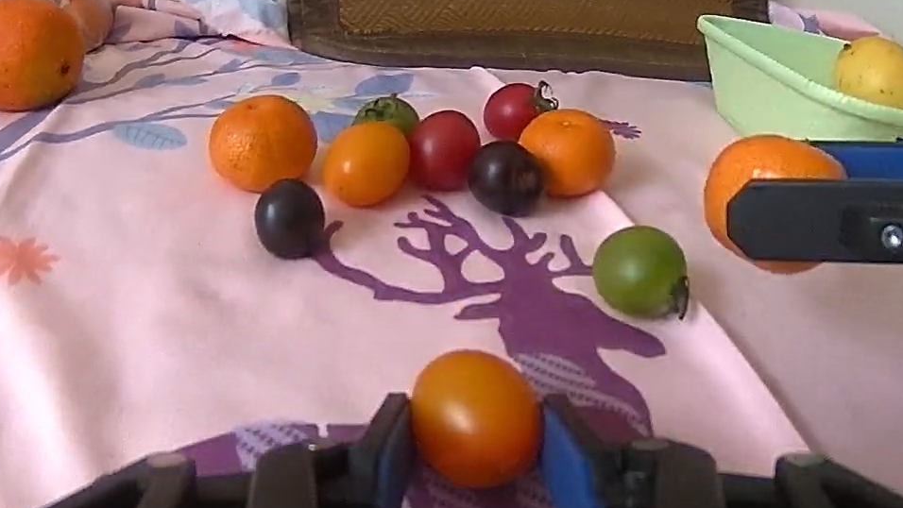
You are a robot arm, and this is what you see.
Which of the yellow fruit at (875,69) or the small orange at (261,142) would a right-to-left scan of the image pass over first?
the yellow fruit
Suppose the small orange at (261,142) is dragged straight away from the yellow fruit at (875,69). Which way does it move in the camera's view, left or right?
left
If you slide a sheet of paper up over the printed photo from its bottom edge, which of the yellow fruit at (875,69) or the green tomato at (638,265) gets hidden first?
the green tomato
